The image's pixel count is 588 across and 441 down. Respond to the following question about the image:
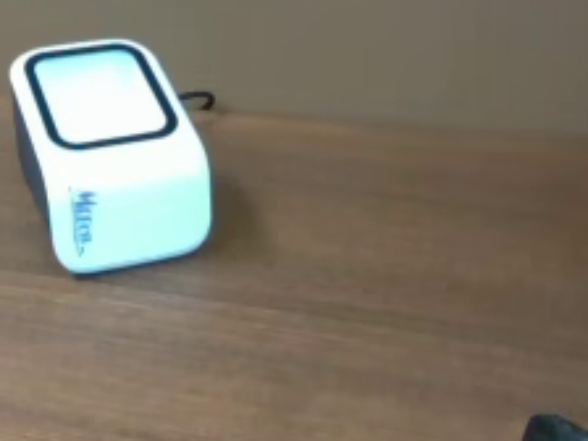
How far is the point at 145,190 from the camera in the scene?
0.437m

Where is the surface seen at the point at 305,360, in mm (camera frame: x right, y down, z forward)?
(3, 64, 408)

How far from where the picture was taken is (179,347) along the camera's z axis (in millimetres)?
404

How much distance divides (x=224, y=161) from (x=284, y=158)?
0.133ft

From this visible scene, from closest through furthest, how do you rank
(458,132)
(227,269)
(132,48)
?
(227,269)
(132,48)
(458,132)

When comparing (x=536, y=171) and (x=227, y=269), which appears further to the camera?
(x=536, y=171)

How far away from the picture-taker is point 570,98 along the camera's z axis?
0.626 m

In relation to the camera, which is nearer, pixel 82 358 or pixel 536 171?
pixel 82 358

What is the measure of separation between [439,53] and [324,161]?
114 mm

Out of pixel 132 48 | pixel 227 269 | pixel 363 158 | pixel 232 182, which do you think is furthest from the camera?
pixel 363 158

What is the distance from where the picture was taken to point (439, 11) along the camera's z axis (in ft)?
1.961

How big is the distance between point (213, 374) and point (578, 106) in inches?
14.14

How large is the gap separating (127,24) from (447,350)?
0.335 m

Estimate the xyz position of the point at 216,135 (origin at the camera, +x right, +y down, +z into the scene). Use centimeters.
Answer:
(-5.6, -6.1, 60.6)

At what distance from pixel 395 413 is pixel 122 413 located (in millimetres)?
115

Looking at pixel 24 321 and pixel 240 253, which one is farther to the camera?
pixel 240 253

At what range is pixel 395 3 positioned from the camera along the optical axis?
597 mm

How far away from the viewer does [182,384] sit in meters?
0.383

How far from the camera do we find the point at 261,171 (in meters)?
0.564

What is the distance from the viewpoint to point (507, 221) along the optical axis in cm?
53.2

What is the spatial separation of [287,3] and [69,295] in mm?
278

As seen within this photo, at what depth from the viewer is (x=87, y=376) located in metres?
0.380

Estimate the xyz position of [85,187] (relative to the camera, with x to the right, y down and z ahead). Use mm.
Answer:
(-106, -16, 423)
